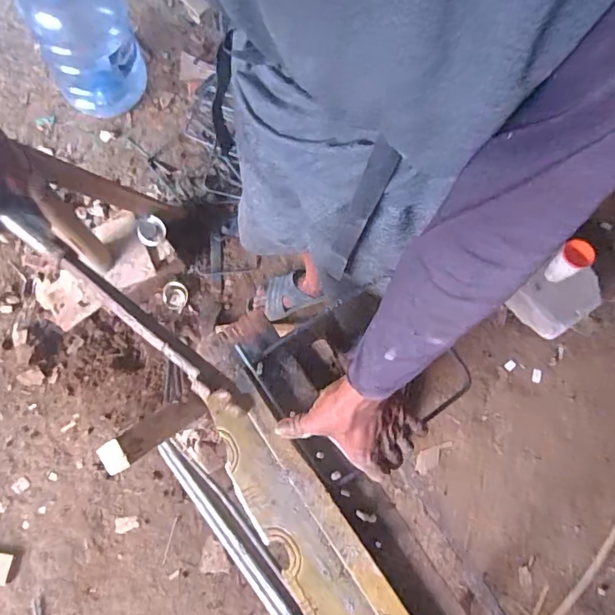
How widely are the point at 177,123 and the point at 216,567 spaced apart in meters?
1.388

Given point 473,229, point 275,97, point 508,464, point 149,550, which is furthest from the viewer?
point 508,464

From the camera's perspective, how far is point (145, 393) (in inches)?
49.31

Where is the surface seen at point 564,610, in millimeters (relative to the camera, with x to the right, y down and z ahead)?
(649, 774, 1250)

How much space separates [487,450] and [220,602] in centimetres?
81.3

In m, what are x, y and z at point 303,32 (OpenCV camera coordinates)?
(-0.004, -0.158, 0.297)

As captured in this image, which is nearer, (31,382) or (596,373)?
(31,382)

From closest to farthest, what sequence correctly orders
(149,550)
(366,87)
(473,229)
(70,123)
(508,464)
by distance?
1. (366,87)
2. (473,229)
3. (149,550)
4. (508,464)
5. (70,123)

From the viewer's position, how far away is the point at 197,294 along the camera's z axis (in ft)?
4.755

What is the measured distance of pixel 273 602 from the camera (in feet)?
2.211

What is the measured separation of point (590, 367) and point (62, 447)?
1.495 meters

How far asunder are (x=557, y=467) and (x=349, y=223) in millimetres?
1163

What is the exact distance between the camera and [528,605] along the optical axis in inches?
48.08

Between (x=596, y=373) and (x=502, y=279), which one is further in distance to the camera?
(x=596, y=373)

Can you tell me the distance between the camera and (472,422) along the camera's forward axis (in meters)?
1.418

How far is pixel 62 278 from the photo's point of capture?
1.320 metres

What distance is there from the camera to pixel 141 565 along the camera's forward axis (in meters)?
1.163

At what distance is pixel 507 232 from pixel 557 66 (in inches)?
4.13

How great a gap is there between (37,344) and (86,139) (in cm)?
72.2

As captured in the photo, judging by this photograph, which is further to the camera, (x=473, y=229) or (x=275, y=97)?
(x=275, y=97)

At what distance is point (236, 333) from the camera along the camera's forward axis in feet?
1.942

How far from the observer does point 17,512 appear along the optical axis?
3.874 ft

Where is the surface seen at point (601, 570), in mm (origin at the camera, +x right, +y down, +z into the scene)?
(777, 704, 1323)
